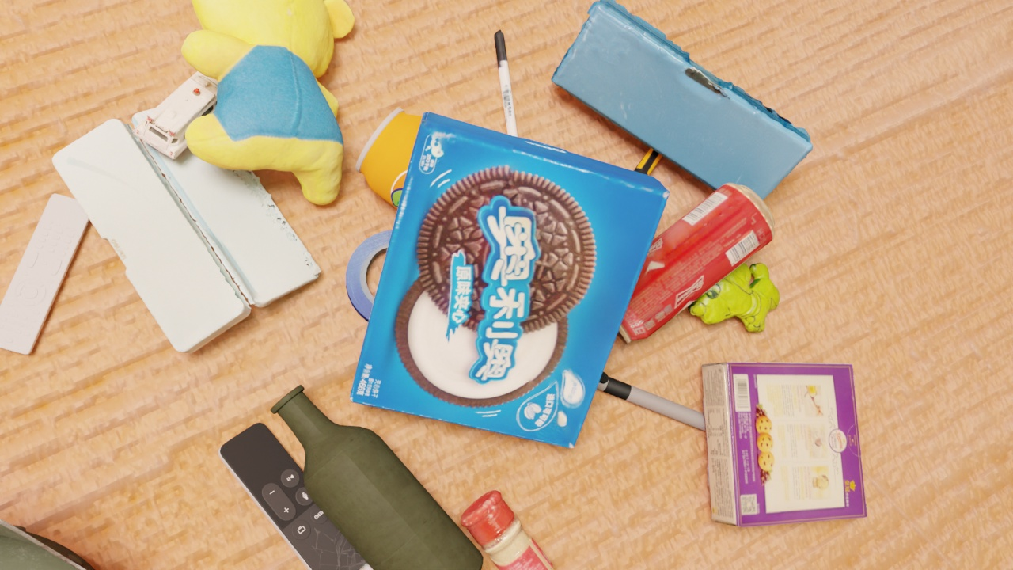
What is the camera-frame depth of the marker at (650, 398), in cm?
67.3
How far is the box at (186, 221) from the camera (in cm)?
60.2
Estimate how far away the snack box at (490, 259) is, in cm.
58.6
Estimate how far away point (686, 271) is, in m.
0.624
